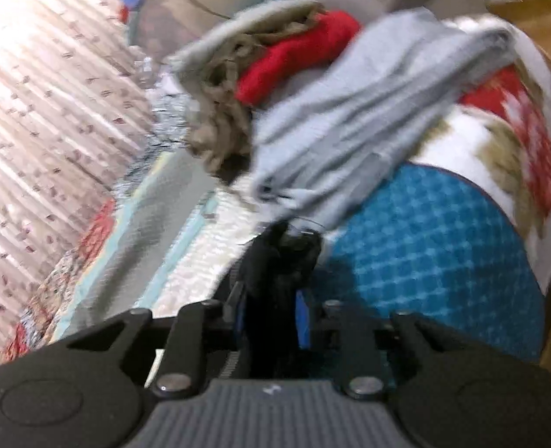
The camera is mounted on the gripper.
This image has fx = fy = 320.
**Question:** which is nearer, the spot at pixel (457,109) or the spot at pixel (6,298)
**Answer:** In the depth comparison of the spot at pixel (457,109) and the spot at pixel (6,298), the closer one is the spot at pixel (457,109).

**Question:** What's the range from the camera to the spot at pixel (103,331)?
**Answer:** The depth of the spot at pixel (103,331) is 7.4 centimeters.

**Question:** Between the spot at pixel (250,213) and the spot at pixel (496,108), which is at greater depth?
**Answer:** Of the spot at pixel (250,213) and the spot at pixel (496,108), the camera is farther from the spot at pixel (250,213).

**Question:** What is the true 3D distance from the spot at pixel (6,298) to the spot at pixel (496,108)?
**Answer:** A string stretched from the spot at pixel (6,298) to the spot at pixel (496,108) would measure 174.7 centimeters.

**Question:** Camera-to-spot at pixel (4,132) range?
**Answer:** The camera sees the spot at pixel (4,132) at a depth of 103.4 centimeters.

**Question:** does the camera sit more than 80 centimeters from the spot at pixel (0,165)
**Answer:** yes

**Question:** What is the Euclidean distance between the spot at pixel (250,213) and the spot at pixel (103,331)?
**Answer:** The distance from the spot at pixel (250,213) to the spot at pixel (103,331) is 33.6 centimeters.

